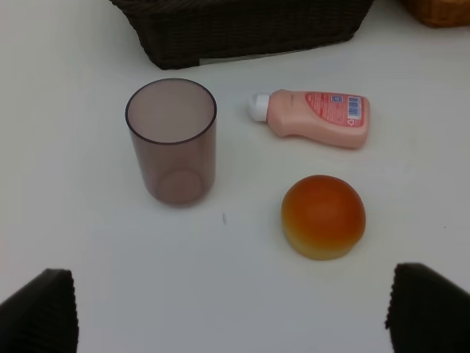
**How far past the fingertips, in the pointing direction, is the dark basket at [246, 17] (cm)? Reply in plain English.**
The gripper's remaining advance to be level with the dark basket at [246, 17] is 39.9cm.

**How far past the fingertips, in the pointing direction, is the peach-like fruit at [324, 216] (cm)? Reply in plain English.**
The gripper's remaining advance to be level with the peach-like fruit at [324, 216] is 22.6cm.

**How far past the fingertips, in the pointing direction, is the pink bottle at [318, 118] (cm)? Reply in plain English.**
The gripper's remaining advance to be level with the pink bottle at [318, 118] is 32.8cm.

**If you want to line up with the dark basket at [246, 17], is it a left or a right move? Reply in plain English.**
Measured against the claw, the dark basket at [246, 17] lies right.

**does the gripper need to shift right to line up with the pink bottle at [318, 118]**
Yes

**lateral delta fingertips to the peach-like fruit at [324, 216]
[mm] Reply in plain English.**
Seen from the wrist camera, the peach-like fruit at [324, 216] is offset from the fingertips by 80mm right.

